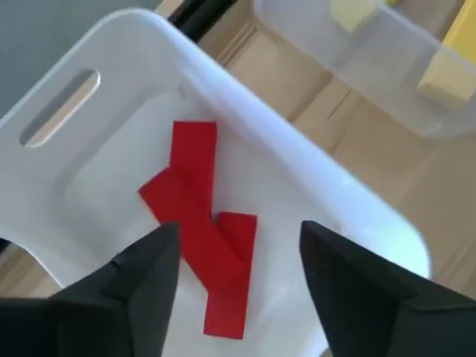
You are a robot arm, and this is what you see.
Input: Teleop check — nudging the hand 100 millimeters forward, would it still be short of the red block at [215, 263]?
A: No B: Yes
Output: A
Input: fingertips to the yellow block at [450, 82], forward component along the approach axis only?
A: 72 millimeters B: 44 millimeters
Output: A
Input: Before grasping the yellow block at [450, 82], what lateral and vertical alignment move is needed?
A: left by 108 millimeters, up by 47 millimeters B: right by 108 millimeters, down by 47 millimeters C: left by 108 millimeters, down by 47 millimeters D: right by 108 millimeters, up by 47 millimeters
Output: D
Input: In the end effector frame, what up/down move lines me up with the red block at [215, 263]?
A: up by 55 millimeters B: down by 55 millimeters
Output: B
Input: I need to center on the red block at [215, 263]. Shift left or right?
A: right B: left
Output: B
